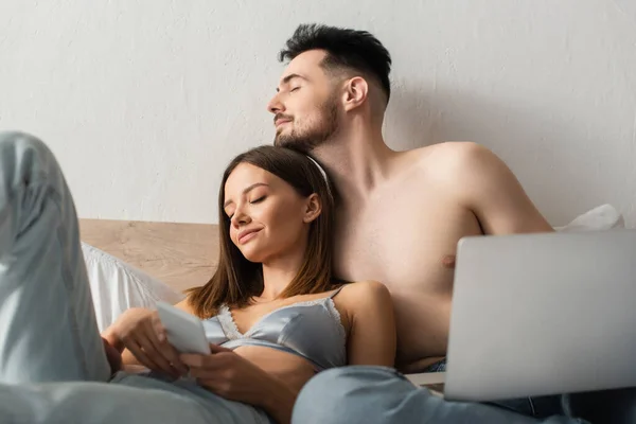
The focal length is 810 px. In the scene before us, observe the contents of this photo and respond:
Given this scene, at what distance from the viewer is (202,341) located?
1006mm

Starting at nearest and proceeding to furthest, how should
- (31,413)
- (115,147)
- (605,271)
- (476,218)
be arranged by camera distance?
1. (31,413)
2. (605,271)
3. (476,218)
4. (115,147)

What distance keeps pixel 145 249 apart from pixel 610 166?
1153 mm

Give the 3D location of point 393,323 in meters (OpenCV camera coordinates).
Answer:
(0.14, 0.20, 1.47)

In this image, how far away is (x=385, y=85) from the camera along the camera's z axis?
1866mm

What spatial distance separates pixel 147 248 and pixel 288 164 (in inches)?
16.2

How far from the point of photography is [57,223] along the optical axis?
99 cm

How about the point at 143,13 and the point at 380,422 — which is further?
the point at 143,13

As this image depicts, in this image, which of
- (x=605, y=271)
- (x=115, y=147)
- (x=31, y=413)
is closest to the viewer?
(x=31, y=413)

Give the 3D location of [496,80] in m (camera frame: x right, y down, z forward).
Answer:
(0.45, -0.33, 2.02)

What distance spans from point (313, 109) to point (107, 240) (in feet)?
1.82

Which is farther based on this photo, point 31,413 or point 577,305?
point 577,305

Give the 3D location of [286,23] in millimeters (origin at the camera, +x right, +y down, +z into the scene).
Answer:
(-76, -460, 1967)

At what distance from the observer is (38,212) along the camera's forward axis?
3.19 feet

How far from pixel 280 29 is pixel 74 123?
1.78 feet

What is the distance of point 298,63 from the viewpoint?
1813 millimetres

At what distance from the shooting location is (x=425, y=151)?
1.70 meters

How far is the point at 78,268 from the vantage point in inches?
40.7

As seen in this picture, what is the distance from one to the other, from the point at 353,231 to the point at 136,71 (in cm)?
68

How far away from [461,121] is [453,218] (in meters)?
0.49

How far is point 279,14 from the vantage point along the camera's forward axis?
1968 millimetres

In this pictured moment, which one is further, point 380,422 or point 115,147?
point 115,147

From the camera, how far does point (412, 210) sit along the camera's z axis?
161 cm
